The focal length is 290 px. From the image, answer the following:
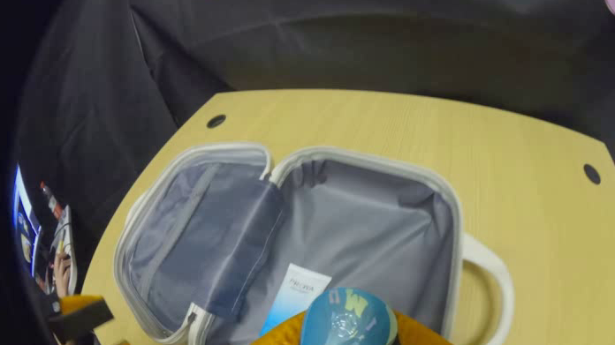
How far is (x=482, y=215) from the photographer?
334mm

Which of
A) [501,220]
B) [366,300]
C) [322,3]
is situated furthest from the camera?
[322,3]

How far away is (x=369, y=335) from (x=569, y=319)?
0.319m

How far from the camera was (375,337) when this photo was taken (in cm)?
9.0

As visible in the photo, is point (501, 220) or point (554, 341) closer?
point (554, 341)

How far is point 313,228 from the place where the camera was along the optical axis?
344mm

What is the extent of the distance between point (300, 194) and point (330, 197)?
1.50 inches

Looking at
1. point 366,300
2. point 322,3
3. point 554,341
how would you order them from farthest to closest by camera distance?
point 322,3, point 554,341, point 366,300

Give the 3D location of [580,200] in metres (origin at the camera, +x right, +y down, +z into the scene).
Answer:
(0.419, 0.032, 0.298)

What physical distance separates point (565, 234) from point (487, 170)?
0.551 ft

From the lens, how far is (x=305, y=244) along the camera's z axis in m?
0.332

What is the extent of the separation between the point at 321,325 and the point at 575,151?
0.578 meters

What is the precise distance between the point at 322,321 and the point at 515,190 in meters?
0.394

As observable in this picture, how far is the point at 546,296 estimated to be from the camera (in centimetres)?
22.2

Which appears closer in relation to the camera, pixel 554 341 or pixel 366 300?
pixel 366 300

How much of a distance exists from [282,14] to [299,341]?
602 mm

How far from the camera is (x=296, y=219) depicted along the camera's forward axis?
34.9 cm

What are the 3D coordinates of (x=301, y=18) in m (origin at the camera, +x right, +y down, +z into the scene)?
(-0.021, -0.351, 0.507)

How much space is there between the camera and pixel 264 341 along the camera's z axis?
0.321 ft

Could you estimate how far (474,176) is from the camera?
0.386 m

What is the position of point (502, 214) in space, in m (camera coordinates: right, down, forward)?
(0.263, 0.058, 0.325)

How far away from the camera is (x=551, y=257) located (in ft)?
0.839
